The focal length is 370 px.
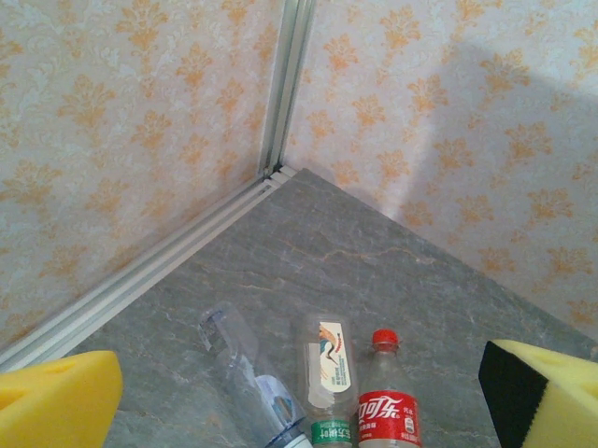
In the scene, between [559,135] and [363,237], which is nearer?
[559,135]

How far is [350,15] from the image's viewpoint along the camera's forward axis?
1.671ft

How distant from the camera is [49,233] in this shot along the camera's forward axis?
1.311 ft

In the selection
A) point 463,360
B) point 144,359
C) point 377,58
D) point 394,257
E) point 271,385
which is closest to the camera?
point 271,385

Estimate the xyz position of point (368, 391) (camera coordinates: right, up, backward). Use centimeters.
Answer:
(7.9, -17.9, -39.2)

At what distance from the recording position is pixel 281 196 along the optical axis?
2.086 feet

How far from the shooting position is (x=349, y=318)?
499 mm

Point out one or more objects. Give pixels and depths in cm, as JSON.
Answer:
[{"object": "metal frame post", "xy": [285, 89], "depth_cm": 60.2}]

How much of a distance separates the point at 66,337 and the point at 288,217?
345mm

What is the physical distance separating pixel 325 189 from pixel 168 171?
28.2 cm

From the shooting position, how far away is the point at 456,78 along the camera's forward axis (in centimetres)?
47.6

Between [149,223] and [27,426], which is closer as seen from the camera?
[27,426]

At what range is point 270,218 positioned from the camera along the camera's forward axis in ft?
1.954

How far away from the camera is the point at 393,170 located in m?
0.602

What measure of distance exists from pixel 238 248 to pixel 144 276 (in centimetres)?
13.5

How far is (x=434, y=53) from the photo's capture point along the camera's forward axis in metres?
0.476

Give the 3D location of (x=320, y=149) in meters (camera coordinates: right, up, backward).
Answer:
(0.046, 0.136, -0.664)

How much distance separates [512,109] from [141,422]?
558 mm
